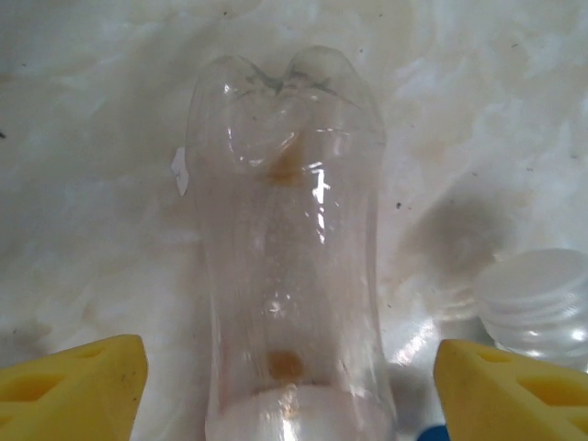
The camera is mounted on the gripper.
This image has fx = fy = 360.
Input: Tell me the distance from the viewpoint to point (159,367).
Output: 14.6 centimeters.
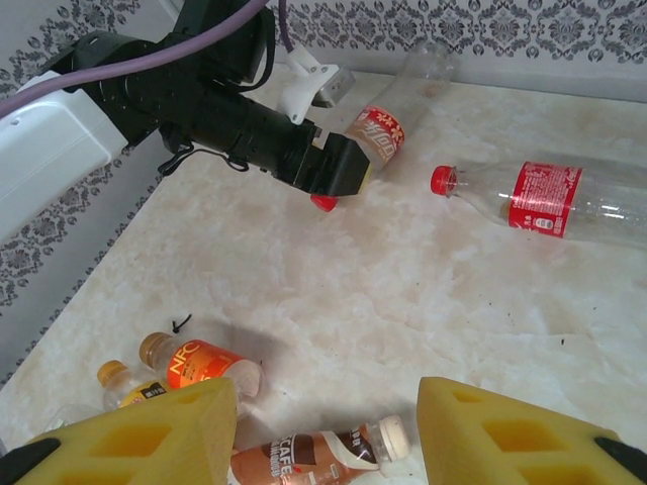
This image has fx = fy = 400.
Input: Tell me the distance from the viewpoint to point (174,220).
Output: 60.4 centimeters.
